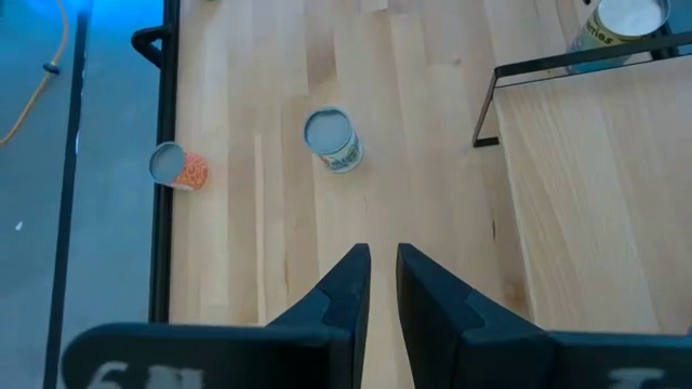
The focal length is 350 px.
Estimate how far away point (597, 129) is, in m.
0.314
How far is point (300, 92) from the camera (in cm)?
56.2
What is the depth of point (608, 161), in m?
0.306
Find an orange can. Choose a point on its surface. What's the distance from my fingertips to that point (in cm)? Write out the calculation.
Where the fingertips would meet: pixel (381, 258), depth: about 11.0 cm
Orange can: pixel (178, 168), depth: about 51.5 cm
Forward = object depth - fingertip depth = 51.5 - 11.0 = 40.5 cm
Right of the fingertips: about -26.1 cm
Down from the fingertips: about -6.3 cm
Total distance = sqrt(forward^2 + right^2 + down^2) = sqrt(40.5^2 + (-26.1)^2 + (-6.3)^2) = 48.6 cm
